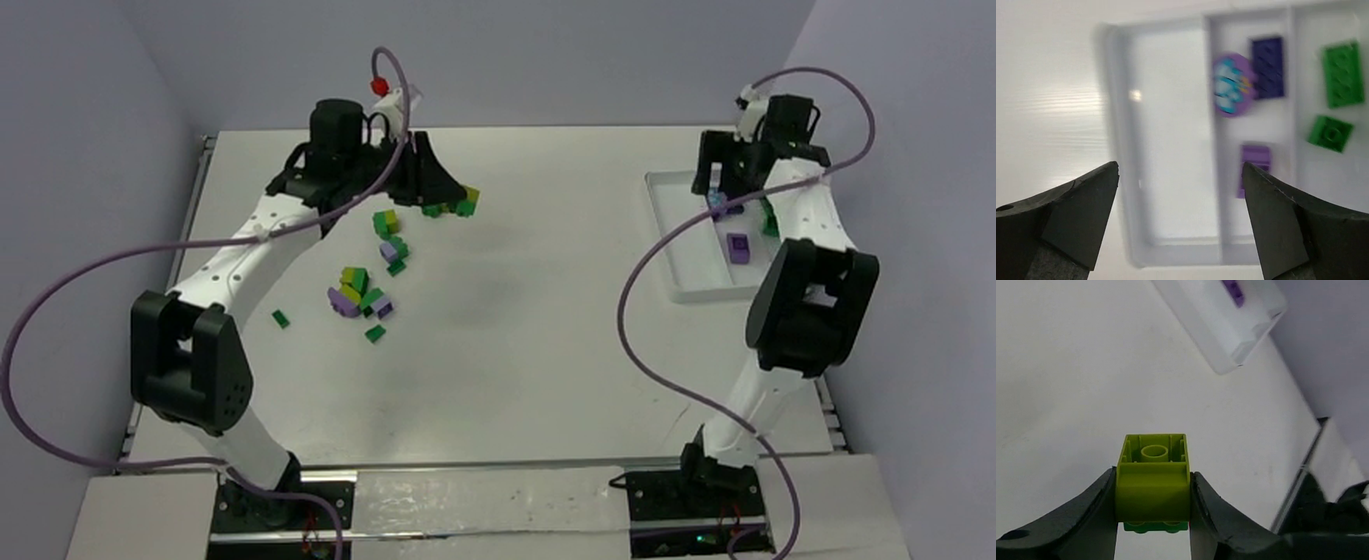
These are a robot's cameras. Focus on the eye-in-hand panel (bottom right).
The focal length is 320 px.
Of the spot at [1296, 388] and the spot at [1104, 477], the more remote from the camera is the spot at [1296, 388].
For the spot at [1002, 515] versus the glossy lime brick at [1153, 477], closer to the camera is the glossy lime brick at [1153, 477].
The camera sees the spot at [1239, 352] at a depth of 59.4 cm.
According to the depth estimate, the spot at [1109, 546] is 11.4 cm from the camera.
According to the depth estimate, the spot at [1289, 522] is 58.5 cm from the camera.
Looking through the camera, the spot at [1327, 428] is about 76.7 cm away.
